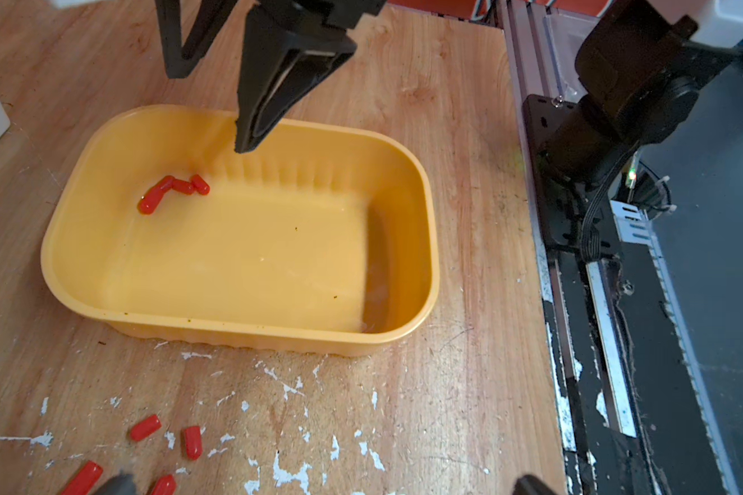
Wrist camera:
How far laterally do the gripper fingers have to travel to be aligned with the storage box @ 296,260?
0.7 inches left.
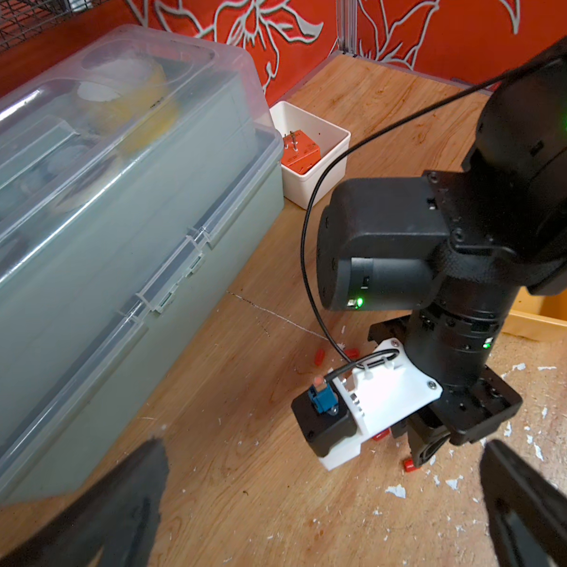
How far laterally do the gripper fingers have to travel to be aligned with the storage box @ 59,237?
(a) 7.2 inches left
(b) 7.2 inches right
(a) 7.2 inches left
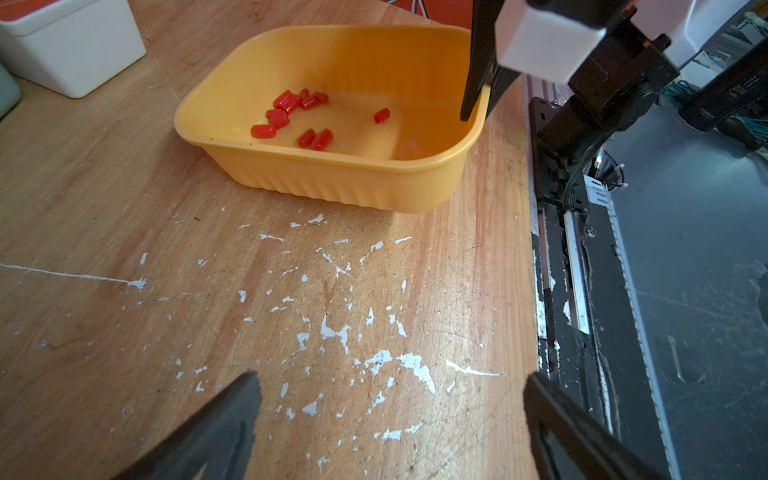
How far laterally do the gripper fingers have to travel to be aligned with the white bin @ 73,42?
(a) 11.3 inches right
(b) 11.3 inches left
(b) 11.3 inches left
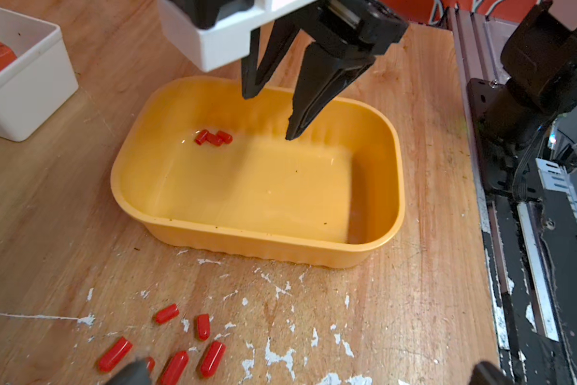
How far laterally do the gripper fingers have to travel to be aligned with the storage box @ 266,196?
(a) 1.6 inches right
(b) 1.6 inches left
(b) 1.6 inches left
